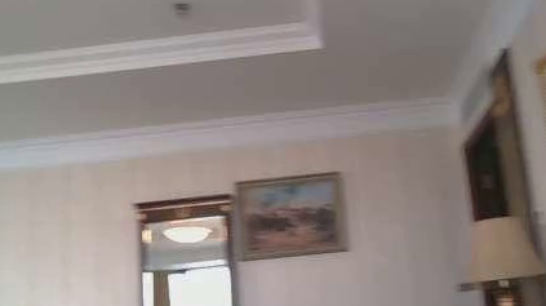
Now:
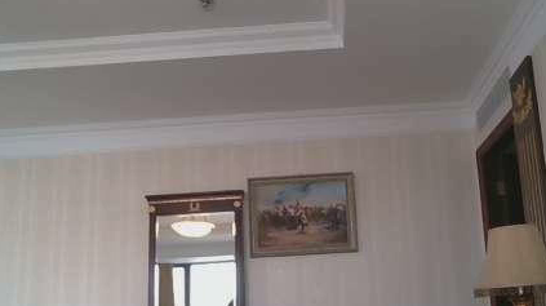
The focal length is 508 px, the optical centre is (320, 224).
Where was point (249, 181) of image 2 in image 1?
[238, 185]
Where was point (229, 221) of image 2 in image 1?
[219, 225]
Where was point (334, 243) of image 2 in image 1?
[324, 243]
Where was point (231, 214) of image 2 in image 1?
[222, 219]
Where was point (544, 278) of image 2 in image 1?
[527, 269]
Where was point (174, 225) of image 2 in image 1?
[167, 231]
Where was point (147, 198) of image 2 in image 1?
[137, 205]
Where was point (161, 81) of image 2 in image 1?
[144, 89]
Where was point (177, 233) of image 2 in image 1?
[170, 239]
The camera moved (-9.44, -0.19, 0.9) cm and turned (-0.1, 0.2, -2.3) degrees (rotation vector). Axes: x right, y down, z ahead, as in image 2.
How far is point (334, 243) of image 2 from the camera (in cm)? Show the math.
Match in image 1: (324, 243)
Lens distortion: small
Corrected for the turn = (324, 243) rotated by (0.1, -0.2, 2.3) degrees = (321, 242)
Disparity in x = 321 - 334 = -13 px
Pixels from centre = 321 - 320 = 1 px
Depth = (focal length · move right - pixels from centre · move ahead) / disparity = (508 · (-9.44) - 1 · 0.9) / (-13) = (-4795.52 - 0.9) / (-13) = -4796.42 / (-13) = 369.0 cm
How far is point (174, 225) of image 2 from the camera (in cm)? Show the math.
Match in image 1: (167, 231)
Lens distortion: small
Corrected for the turn = (167, 231) rotated by (0.1, -0.2, 2.3) degrees = (165, 224)
Disparity in x = 165 - 174 = -9 px, too small to triangulate
Depth ≈ 374.0 cm
